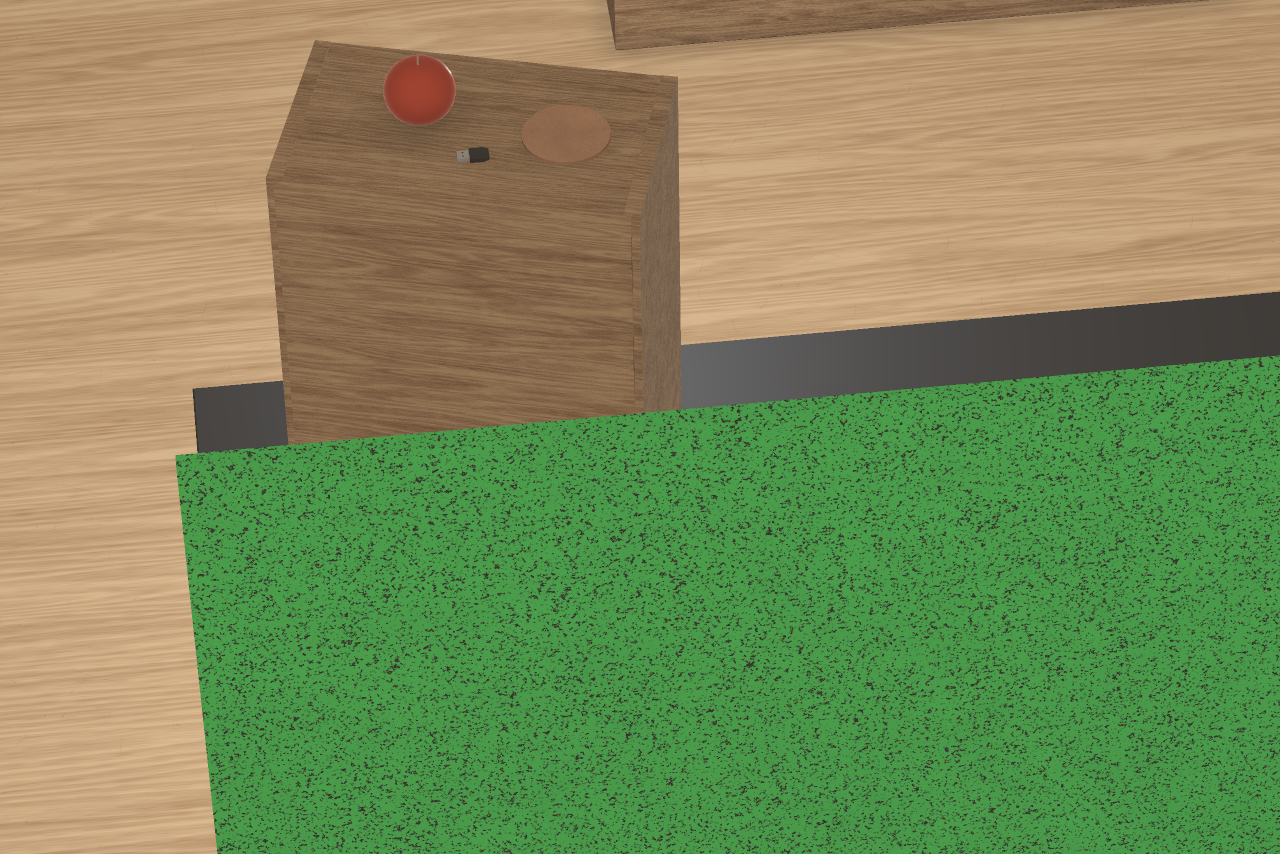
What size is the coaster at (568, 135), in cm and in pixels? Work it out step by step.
Real size ≈ 8.8 cm
Edges: (521, 135), (610, 135)
Apparent size = 610 - 521 = 89 px
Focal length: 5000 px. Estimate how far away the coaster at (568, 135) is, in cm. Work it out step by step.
Depth = focal length · real size / apparent size = 5000 · 8.8 / 89 = 494.4 cm
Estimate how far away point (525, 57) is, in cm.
703.7
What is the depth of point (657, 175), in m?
4.935
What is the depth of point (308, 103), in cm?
497.9
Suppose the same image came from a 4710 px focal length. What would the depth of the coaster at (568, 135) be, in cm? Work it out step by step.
Depth = focal length · real size / apparent size = 4710 · 8.8 / 89 = 465.7 cm
